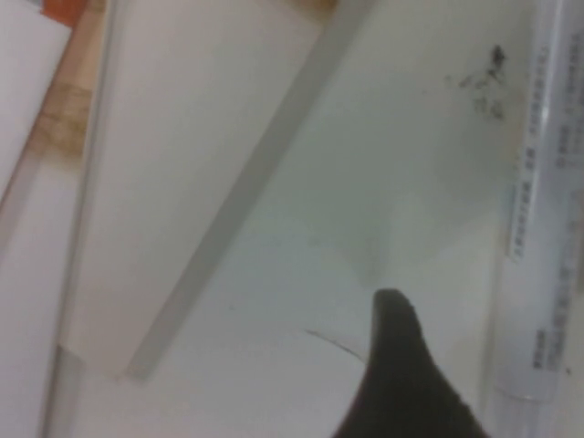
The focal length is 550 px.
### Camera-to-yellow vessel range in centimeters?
The camera can't see the yellow vessel from here.

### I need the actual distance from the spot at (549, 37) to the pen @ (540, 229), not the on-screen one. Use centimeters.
Estimated: 4.2 cm.

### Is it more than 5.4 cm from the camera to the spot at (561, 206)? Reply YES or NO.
YES.

